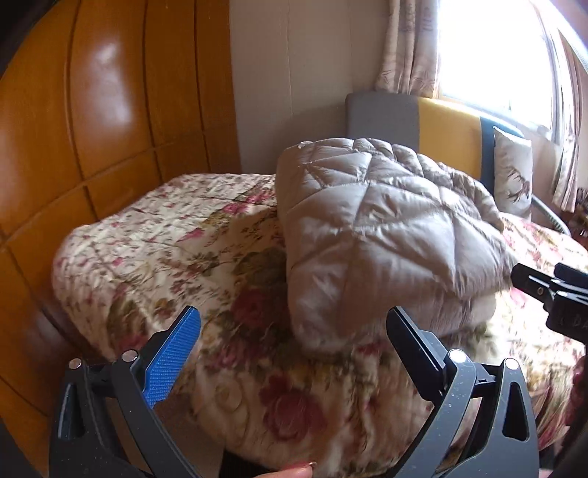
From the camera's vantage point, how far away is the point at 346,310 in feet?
0.54

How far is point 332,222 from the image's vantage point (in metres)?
0.20

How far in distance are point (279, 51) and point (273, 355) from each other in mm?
1604

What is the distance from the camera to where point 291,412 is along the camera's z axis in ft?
0.51

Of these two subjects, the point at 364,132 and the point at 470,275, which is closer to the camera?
the point at 470,275

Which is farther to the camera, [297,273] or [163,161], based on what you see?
[163,161]

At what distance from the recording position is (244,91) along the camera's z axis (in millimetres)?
1294

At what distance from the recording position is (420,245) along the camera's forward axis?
157 mm

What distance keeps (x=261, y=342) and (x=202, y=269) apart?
5.83 inches

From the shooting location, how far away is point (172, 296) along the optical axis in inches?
9.85

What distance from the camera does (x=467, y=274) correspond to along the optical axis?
13.8 centimetres

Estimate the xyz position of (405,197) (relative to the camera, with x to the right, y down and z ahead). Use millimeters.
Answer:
(104, -46, 193)

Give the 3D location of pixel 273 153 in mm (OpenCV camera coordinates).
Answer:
(-150, -650, 1509)

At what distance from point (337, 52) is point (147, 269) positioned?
1.45 meters

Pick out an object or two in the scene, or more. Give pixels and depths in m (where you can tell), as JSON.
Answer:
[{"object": "floral bedspread", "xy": [154, 239], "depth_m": 0.377}, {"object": "beige quilted puffer jacket", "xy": [375, 235], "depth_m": 0.173}, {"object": "wooden wardrobe", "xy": [92, 129]}]

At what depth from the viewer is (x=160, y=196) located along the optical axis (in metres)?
0.57

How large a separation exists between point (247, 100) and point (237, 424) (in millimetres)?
1689
